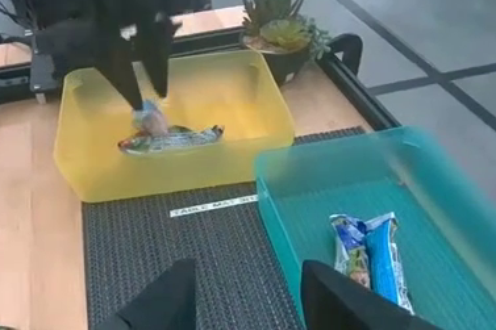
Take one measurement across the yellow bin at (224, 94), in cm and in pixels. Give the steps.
Physical span ≈ 25.6 cm
Opposite edges: (56, 139), (288, 110)
Span in pixels = √((288 - 56)² + (139 - 110)²) = 234 px
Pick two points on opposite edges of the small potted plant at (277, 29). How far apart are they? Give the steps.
Physical span ≈ 8.8 cm
Opposite edges: (247, 45), (303, 16)
Span in pixels = √((303 - 247)² + (45 - 16)²) = 63 px
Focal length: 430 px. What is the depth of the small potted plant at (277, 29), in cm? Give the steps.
Distance from the camera = focal length × physical span / span in pixels = 430 × 8.8 / 63 = 60.1 cm
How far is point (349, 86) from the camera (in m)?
0.594
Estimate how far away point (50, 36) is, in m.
0.370
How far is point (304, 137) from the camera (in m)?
0.542
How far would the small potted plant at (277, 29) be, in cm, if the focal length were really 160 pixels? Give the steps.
Distance from the camera = focal length × physical span / span in pixels = 160 × 8.8 / 63 = 22.3 cm
